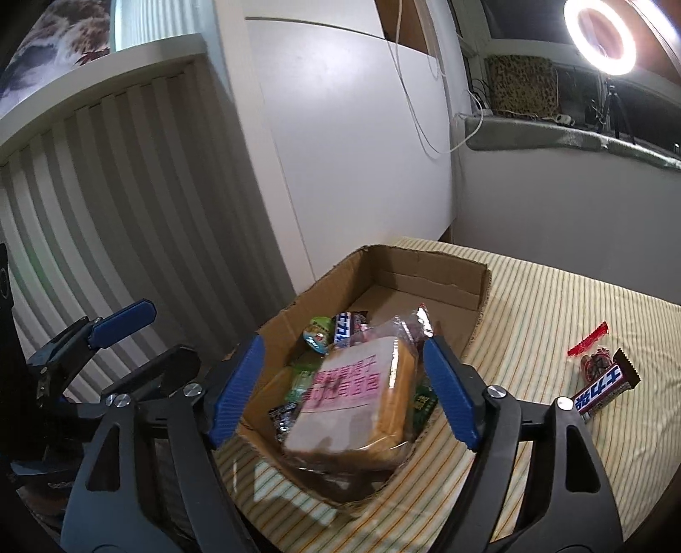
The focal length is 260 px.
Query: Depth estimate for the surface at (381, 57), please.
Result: 35.2 centimeters from the camera.
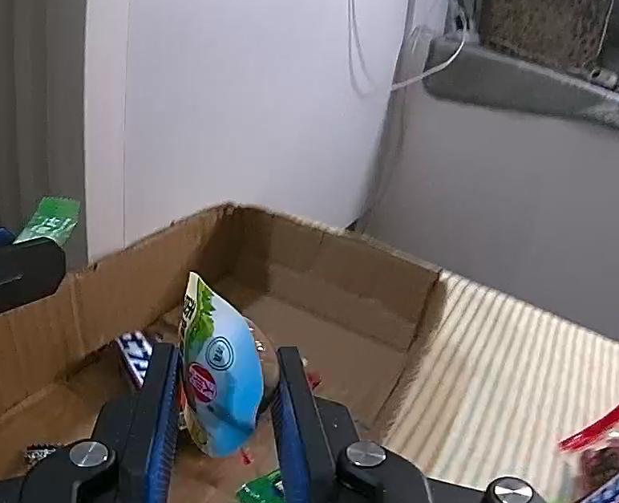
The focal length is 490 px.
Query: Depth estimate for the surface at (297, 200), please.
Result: 59.1 centimeters from the camera.
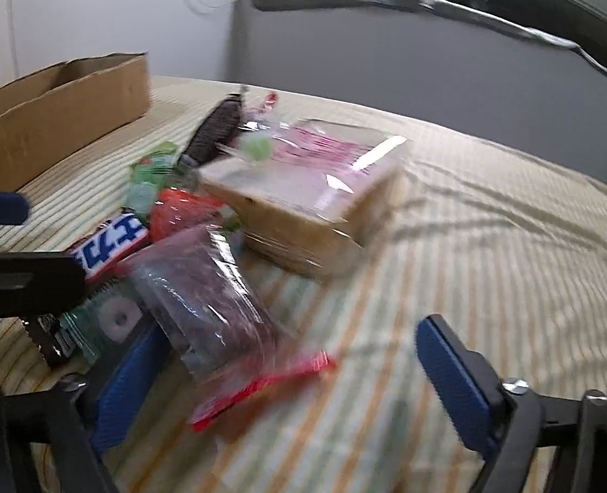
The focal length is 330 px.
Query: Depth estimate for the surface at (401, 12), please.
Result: 57.2 centimeters from the camera.
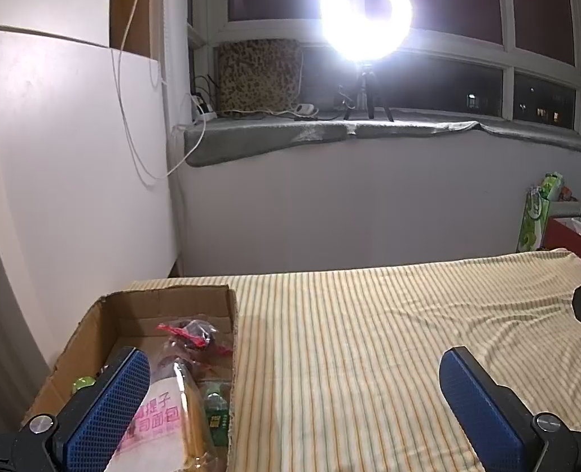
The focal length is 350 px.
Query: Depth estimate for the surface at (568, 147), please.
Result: 88.2 centimeters from the camera.
